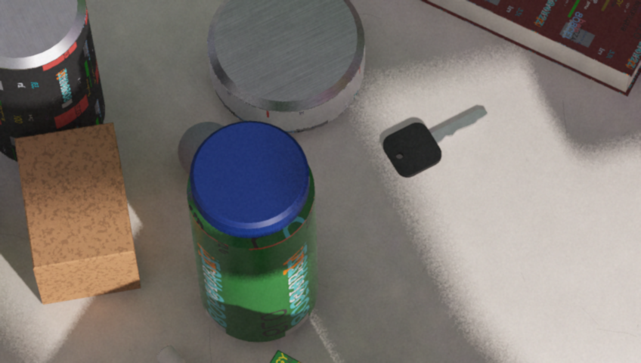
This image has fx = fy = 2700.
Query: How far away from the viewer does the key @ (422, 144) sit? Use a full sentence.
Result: The key @ (422, 144) appears at a camera distance of 1.46 m.
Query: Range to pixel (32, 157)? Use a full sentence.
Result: From the viewpoint of this photo, pixel (32, 157) is 1.41 m away.
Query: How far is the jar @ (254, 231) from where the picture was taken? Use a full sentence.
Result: From the lens, the jar @ (254, 231) is about 1.28 m away.
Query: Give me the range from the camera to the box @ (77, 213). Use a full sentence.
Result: The distance from the camera to the box @ (77, 213) is 1.39 m.
